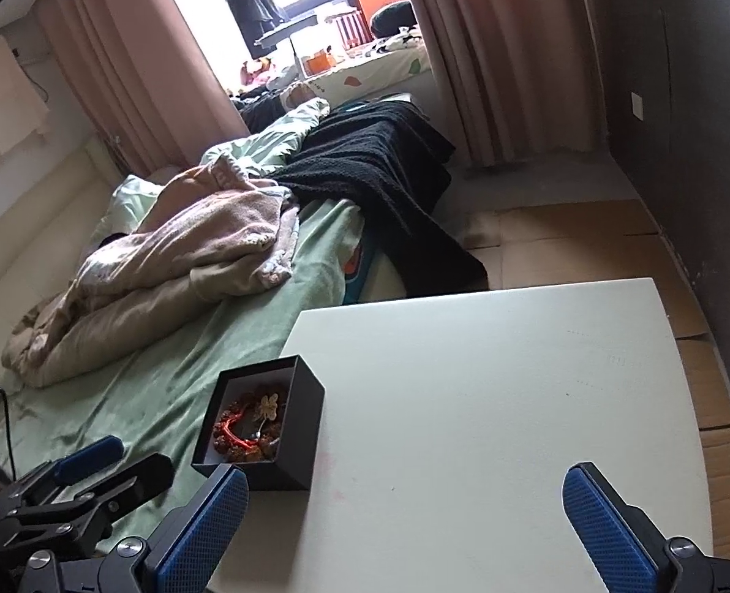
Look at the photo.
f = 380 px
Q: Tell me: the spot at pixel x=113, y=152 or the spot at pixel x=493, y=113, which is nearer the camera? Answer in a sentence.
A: From the camera's viewpoint, the closer of the spot at pixel x=113, y=152 and the spot at pixel x=493, y=113 is the spot at pixel x=493, y=113.
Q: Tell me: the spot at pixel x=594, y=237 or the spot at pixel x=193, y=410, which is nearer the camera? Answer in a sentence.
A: From the camera's viewpoint, the closer of the spot at pixel x=594, y=237 and the spot at pixel x=193, y=410 is the spot at pixel x=193, y=410.
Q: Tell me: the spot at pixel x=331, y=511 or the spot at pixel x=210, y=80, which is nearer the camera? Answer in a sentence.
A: From the camera's viewpoint, the closer of the spot at pixel x=331, y=511 and the spot at pixel x=210, y=80 is the spot at pixel x=331, y=511.
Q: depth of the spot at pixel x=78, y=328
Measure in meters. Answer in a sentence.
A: The spot at pixel x=78, y=328 has a depth from the camera of 0.733 m.
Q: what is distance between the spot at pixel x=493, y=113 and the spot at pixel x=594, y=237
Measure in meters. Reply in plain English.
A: Straight-line distance, the spot at pixel x=493, y=113 to the spot at pixel x=594, y=237: 0.705 m.
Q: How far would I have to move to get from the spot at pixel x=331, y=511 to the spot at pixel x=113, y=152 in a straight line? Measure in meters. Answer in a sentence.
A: The segment joining the spot at pixel x=331, y=511 and the spot at pixel x=113, y=152 has a length of 2.609 m.
